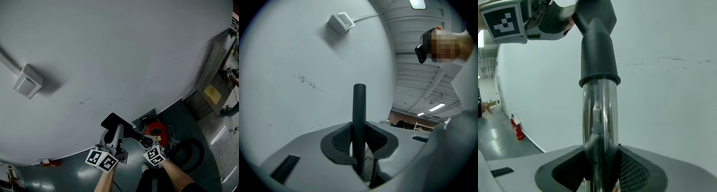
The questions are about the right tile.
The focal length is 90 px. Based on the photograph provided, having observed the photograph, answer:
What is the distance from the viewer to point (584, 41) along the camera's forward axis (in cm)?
10.8

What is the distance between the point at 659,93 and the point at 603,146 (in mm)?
265

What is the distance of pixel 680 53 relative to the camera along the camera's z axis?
0.633 ft

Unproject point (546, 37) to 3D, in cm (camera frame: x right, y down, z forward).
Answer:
(-9.5, -10.7, 13.7)

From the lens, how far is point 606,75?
92mm

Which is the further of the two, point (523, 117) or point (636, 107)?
point (523, 117)

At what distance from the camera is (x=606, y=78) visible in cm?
9.3

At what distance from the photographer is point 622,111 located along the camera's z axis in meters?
0.33

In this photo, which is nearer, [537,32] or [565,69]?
[537,32]

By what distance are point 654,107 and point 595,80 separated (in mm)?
265

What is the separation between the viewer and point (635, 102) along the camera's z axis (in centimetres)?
29.8

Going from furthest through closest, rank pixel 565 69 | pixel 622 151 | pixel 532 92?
1. pixel 532 92
2. pixel 565 69
3. pixel 622 151

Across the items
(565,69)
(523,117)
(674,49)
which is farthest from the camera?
(523,117)

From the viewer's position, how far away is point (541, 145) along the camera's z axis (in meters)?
0.95

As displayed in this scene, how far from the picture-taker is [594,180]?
0.07m

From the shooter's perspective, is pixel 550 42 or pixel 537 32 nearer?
pixel 537 32

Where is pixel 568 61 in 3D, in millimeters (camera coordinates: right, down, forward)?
(-139, -163, 407)

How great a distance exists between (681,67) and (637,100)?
7.01 inches

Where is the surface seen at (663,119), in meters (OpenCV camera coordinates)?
(0.225, 0.081, 0.259)

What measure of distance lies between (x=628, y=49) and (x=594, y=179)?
33.0cm

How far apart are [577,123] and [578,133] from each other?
0.222 ft

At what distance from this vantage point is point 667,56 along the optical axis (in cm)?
21.5

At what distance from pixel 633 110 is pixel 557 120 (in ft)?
1.61
